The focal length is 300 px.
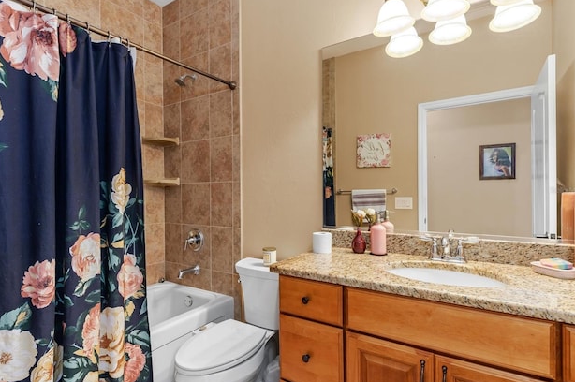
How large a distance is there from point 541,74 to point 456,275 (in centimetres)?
89

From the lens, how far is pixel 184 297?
2.25 m

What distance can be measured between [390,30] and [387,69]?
21 cm

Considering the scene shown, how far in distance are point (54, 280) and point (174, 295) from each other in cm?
120

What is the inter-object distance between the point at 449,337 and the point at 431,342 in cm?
6

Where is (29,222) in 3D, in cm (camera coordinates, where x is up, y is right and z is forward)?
(-12, -101, 117)

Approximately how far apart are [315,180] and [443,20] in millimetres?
968

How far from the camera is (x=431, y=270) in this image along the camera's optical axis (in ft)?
4.37

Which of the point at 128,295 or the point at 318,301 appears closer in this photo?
the point at 318,301

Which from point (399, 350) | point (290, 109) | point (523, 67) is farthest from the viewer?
point (290, 109)

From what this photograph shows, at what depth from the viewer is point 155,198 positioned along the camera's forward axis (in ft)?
8.01

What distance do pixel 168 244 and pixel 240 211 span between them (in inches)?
32.9

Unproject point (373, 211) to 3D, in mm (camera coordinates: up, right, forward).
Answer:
(-106, 452, 1611)

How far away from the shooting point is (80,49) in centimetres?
133

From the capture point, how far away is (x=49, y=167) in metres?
1.18

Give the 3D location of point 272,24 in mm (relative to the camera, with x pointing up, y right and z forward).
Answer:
(1067, -100, 1946)

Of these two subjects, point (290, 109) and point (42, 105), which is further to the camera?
point (290, 109)

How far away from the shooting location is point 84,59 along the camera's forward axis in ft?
4.42

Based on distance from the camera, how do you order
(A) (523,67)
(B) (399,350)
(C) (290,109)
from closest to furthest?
(B) (399,350) < (A) (523,67) < (C) (290,109)

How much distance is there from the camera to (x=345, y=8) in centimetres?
167

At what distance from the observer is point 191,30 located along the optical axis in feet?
7.68

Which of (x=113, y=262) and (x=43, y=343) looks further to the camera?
(x=113, y=262)

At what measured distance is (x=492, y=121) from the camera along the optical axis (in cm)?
133
